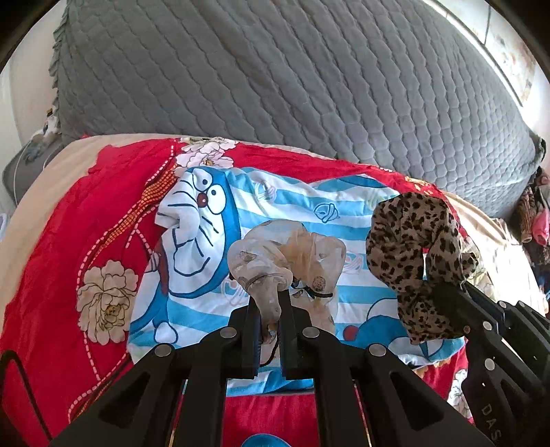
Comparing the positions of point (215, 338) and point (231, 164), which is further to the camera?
point (231, 164)

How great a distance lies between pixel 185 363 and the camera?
0.209 ft

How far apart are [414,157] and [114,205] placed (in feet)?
2.364

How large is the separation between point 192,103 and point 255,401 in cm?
47.7

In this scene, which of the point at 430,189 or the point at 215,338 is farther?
the point at 430,189

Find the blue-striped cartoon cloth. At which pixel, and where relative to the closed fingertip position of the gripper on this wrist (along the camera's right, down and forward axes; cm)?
(292, 206), offset (2.4, -6.9, 12.2)

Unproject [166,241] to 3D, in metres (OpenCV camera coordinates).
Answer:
(-0.097, 0.006, 0.179)

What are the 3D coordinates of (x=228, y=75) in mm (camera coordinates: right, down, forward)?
(-85, -305, 318)

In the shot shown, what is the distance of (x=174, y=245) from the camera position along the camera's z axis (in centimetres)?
18.7

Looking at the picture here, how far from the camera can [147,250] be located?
20.4 centimetres

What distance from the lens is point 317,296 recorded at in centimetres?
10.9

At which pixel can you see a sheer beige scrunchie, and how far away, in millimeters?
[288,258], 109 millimeters

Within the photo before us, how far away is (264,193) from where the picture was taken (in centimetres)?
24.5

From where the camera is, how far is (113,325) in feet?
0.502

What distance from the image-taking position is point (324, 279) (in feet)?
0.356

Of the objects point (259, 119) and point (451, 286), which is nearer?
point (451, 286)

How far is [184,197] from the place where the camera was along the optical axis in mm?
214

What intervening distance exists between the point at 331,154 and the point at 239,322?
0.481 m

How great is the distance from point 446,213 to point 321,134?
41.5 centimetres
